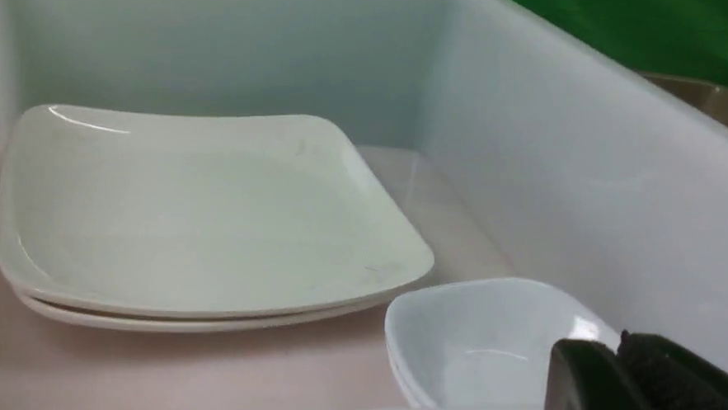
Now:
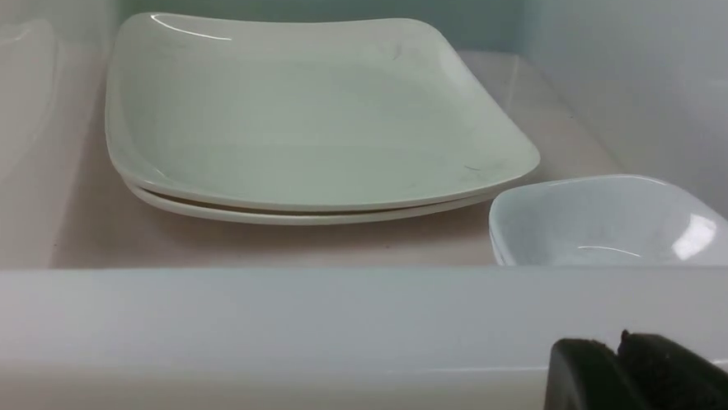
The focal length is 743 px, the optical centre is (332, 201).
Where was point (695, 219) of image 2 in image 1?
[578, 322]
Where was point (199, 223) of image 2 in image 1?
[91, 329]
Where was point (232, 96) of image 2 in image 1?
[131, 192]
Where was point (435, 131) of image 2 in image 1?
[336, 229]
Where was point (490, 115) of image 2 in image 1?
[388, 214]
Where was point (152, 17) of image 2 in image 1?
[51, 110]
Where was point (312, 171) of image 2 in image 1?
[211, 272]
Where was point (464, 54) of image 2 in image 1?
[365, 150]
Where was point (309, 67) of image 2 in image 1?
[212, 162]
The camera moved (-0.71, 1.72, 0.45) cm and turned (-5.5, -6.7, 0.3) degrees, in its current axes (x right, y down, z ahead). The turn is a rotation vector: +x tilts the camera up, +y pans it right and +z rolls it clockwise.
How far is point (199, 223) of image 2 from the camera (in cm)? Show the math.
Same point in image 1: (91, 329)
Lens distortion: small
Corrected for the turn = (91, 329) rotated by (5.5, 6.7, -0.3) degrees = (187, 255)
Disparity in y = 255 - 223 = 32 px
Pixels from centre = 255 - 201 = 54 px
Depth = (focal length * move down - pixels from centre * move ahead) / disparity = (743 * 1.72 - 54 * 0.45) / 32 = (1277.96 - 24.3) / 32 = 1253.66 / 32 = 39.2 cm
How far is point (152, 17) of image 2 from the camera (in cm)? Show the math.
Same point in image 1: (51, 110)
Lens distortion: small
Corrected for the turn = (51, 110) rotated by (5.5, 6.7, -0.3) degrees = (142, 42)
Disparity in y = 42 - 17 = 25 px
Pixels from centre = 42 - 201 = -159 px
Depth = (focal length * move down - pixels from centre * move ahead) / disparity = (743 * 1.72 - (-159) * 0.45) / 25 = (1277.96 - (-71.55)) / 25 = 1349.51 / 25 = 54.0 cm
